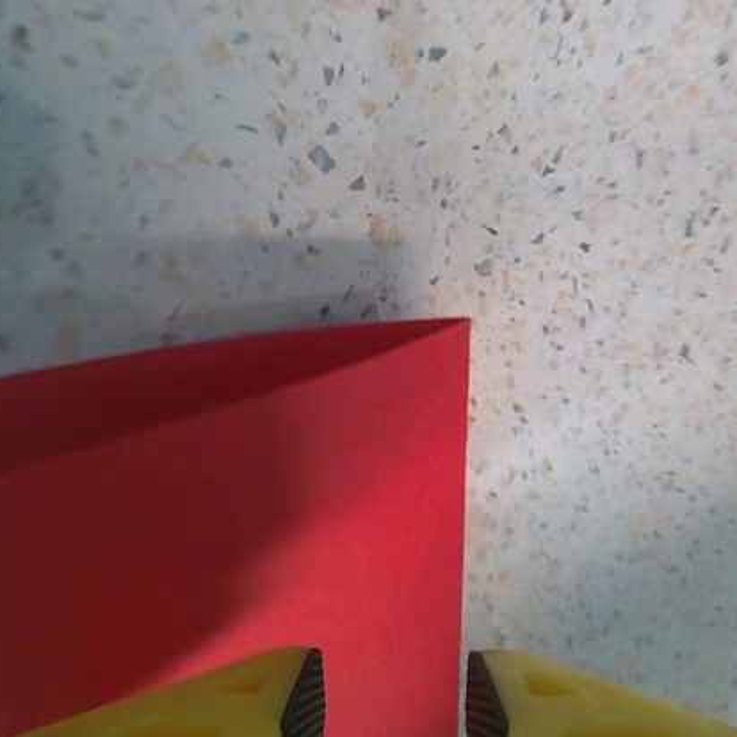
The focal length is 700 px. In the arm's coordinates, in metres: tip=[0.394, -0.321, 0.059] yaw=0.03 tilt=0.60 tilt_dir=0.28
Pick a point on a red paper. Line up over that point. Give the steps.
Red paper: pixel (155, 533)
Going straight down, the gripper lands at: (291, 573)
Offset right in the picture ≈ -0.023 m
Offset up in the picture ≈ 0.017 m
Picture right, in the arm's axes = (cos(yaw), sin(yaw)) = (cos(0.03), sin(0.03)) = (1.000, 0.030)
Picture up, in the arm's axes = (-sin(yaw), cos(yaw)) = (-0.030, 1.000)
Move = offset right × picture right + offset up × picture up = -0.023 × (1.000, 0.030) + 0.017 × (-0.030, 1.000) = (-0.024, 0.016) m
Target = tip + move = (0.394, -0.321) + (-0.024, 0.016) = (0.370, -0.305) m
Length of the move = √((-0.024)² + 0.016²) = 0.029 m
Lined up already (within 0.02 m)? 0.029 ≥ 0.02, so no
